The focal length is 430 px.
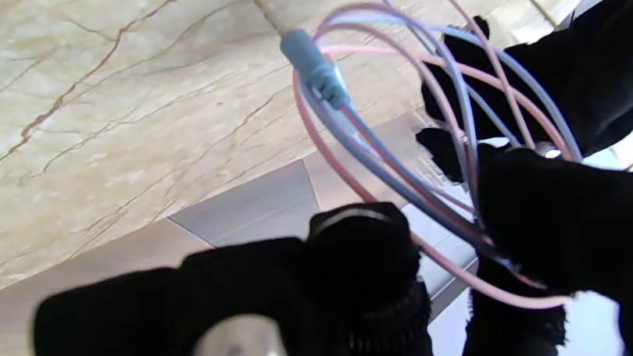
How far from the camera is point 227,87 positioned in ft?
1.194

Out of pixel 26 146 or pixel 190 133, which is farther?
pixel 190 133

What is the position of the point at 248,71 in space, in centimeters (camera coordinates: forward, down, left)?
(36.4, -8.6, 5.3)

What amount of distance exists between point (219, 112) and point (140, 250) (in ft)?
0.729

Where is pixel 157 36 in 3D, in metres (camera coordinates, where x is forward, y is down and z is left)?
(0.279, -0.085, 0.095)

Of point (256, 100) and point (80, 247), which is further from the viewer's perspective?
point (80, 247)

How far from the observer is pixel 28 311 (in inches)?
17.72

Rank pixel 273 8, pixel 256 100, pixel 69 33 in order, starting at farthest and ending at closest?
pixel 256 100 → pixel 273 8 → pixel 69 33

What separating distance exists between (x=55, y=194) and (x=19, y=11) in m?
0.172

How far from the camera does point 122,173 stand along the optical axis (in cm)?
38.3

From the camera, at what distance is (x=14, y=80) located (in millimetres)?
250

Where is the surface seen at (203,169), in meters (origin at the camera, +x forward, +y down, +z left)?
(0.463, -0.007, 0.114)

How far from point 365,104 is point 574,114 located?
0.402 meters

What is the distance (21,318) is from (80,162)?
214 millimetres

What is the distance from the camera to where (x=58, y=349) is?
0.190 ft

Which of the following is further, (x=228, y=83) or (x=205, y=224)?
(x=205, y=224)

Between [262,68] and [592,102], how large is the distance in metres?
0.259

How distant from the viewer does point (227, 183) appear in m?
0.523

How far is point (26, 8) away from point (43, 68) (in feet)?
0.130

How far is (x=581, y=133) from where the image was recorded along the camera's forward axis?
0.615ft

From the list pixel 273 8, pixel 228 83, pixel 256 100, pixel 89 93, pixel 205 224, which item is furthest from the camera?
pixel 205 224

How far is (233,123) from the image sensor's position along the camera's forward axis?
1.382 ft

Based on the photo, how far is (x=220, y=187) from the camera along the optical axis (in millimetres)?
527
